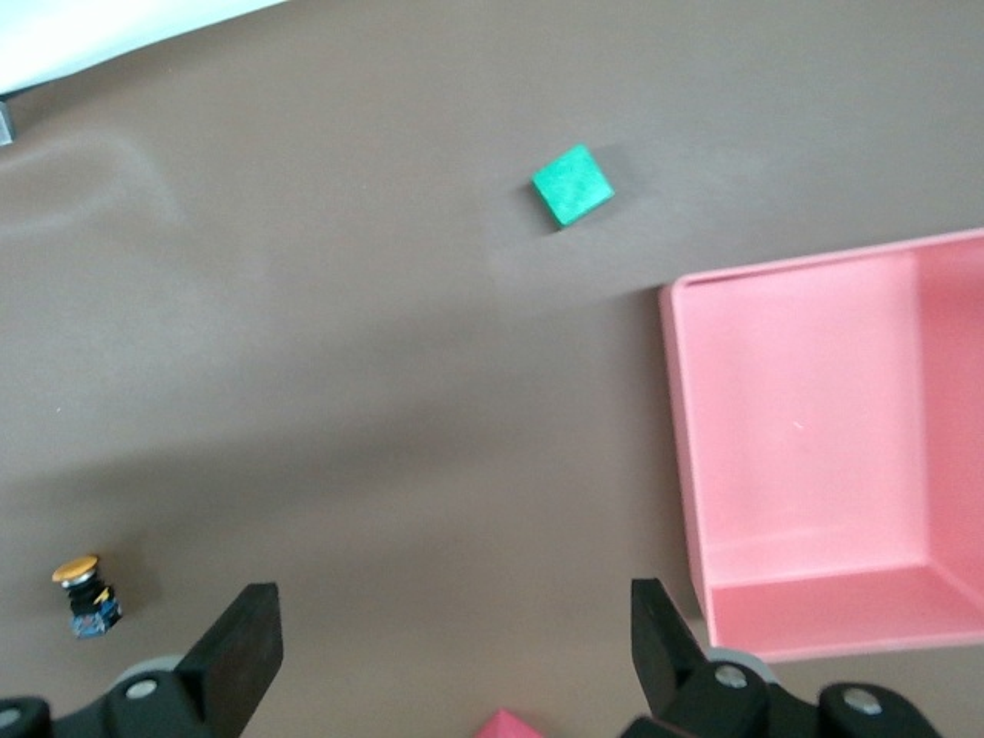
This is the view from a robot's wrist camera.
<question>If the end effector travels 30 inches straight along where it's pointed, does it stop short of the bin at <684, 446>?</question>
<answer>No</answer>
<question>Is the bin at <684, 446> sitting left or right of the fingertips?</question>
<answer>Right</answer>
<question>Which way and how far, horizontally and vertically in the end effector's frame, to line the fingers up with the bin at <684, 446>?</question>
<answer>Right by 6.8 inches and down by 1.7 inches</answer>
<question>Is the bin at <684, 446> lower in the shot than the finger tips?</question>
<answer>No</answer>
